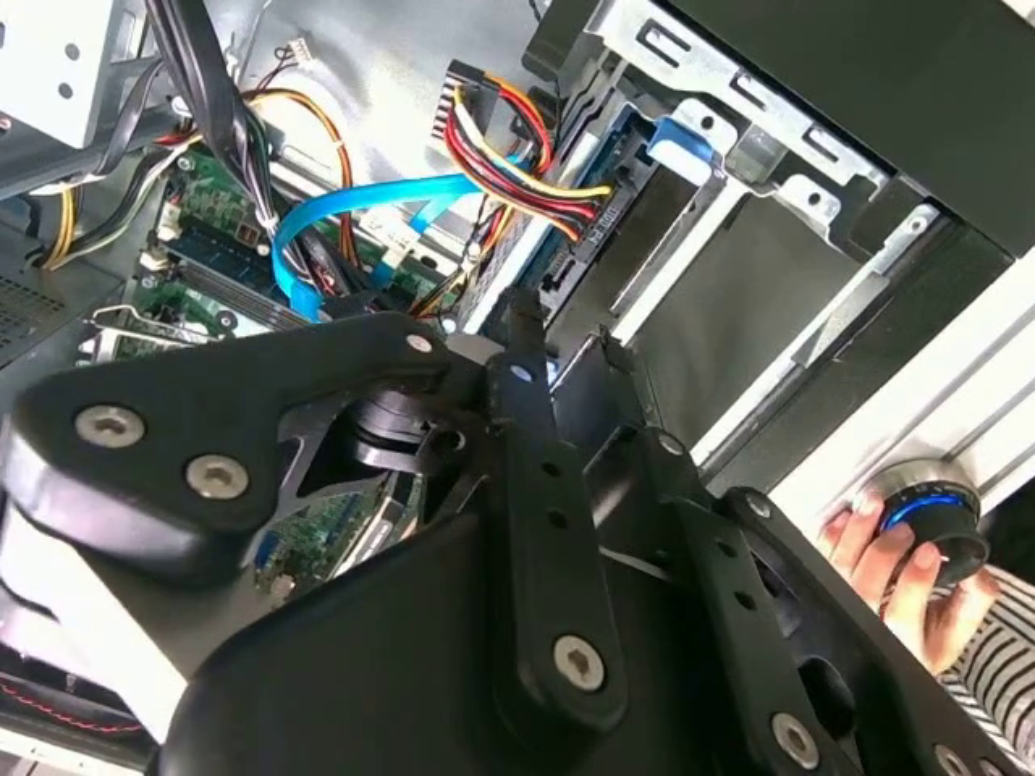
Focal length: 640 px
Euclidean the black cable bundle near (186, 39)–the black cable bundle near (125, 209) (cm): 17
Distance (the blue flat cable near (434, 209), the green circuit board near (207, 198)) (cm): 13
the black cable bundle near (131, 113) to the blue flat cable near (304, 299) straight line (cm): 12
